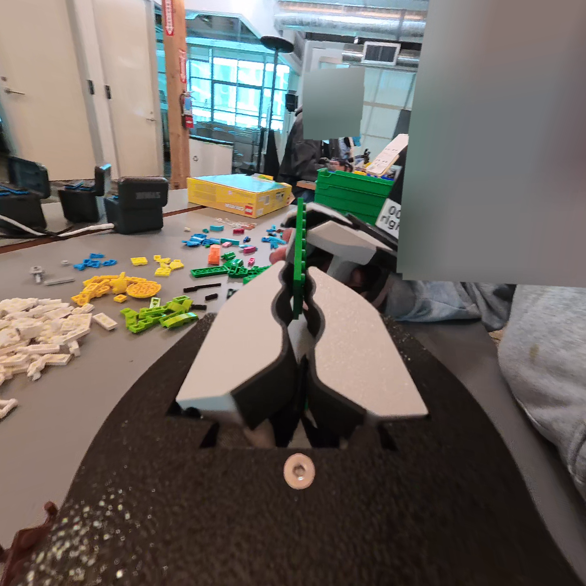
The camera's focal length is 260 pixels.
Does the grey worktop at [86, 400] fall at a range of less than 20 in from the camera? -> Yes.
Does the yellow box at [239, 196] fall at a range of less than 33 in from the camera? -> Yes.
Does the thin green plate at [300, 248] fall at a range of less than 3 in from the camera? -> No.
